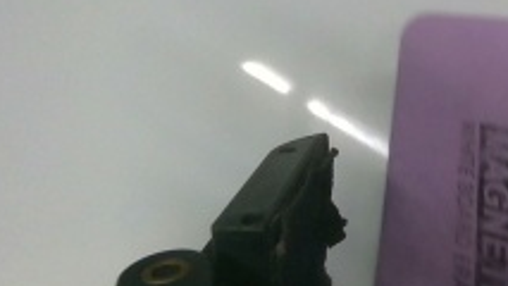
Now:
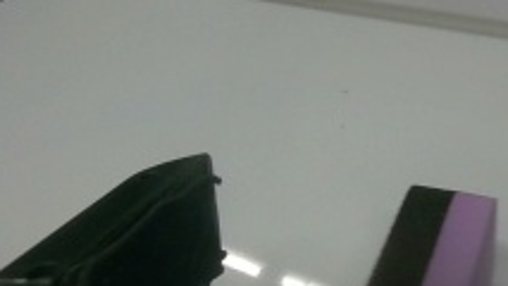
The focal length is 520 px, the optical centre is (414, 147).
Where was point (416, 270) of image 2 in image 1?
moved
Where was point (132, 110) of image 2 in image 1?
[255, 158]
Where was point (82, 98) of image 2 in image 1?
[155, 100]
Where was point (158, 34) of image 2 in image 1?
out of view
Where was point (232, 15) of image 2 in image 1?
out of view
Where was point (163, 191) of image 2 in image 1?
on the gripper
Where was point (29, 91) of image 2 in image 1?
[55, 55]
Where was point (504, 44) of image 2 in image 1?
out of view
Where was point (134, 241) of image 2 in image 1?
on the gripper
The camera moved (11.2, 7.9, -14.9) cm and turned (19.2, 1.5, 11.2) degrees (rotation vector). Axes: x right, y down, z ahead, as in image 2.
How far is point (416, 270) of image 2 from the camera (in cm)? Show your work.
Match in image 1: it moved, so can't triangulate
Estimated depth ≈ 14.6 cm
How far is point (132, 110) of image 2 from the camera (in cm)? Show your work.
Match in image 1: (255, 158)
Lens distortion: small
Without the rotation = (255, 158) rotated by (-19.2, -1.5, -11.2) degrees = (251, 376)
Disparity in y = 376 - 110 = 266 px
Pixels from centre = 376 - 147 = 229 px
Depth = (focal length · move down - pixels from centre · move ahead) / disparity = (520 · 7.9 - 229 · (-14.9)) / 266 = (4108 - (-3412.1)) / 266 = 7520.1 / 266 = 28.3 cm
